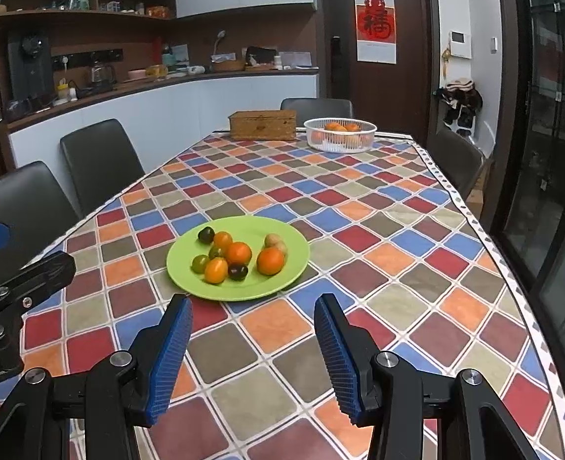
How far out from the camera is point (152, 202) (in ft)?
2.182

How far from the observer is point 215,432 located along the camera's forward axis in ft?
0.765

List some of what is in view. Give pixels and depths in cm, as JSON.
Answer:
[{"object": "green plate", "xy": [298, 241], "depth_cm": 48.2}, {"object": "white basket", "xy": [340, 134], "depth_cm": 89.5}]

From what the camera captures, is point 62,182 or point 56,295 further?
point 62,182

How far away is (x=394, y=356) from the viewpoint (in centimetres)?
8.4

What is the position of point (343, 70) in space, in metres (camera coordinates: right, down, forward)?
(0.517, -1.267, 2.187)

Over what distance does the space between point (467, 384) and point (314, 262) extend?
0.394 meters

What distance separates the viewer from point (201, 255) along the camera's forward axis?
0.432 metres

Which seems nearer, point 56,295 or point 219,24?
point 56,295

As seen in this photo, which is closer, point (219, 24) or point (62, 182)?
point (62, 182)

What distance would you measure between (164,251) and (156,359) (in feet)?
1.443

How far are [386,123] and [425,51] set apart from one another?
2.368 ft

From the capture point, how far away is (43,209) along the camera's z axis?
750mm

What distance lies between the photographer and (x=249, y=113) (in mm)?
1128

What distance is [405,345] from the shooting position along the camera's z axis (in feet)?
1.051

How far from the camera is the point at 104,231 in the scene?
21.65 inches

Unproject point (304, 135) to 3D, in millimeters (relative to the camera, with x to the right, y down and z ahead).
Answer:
(91, -370, 1165)

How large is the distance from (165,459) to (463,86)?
2.400 meters
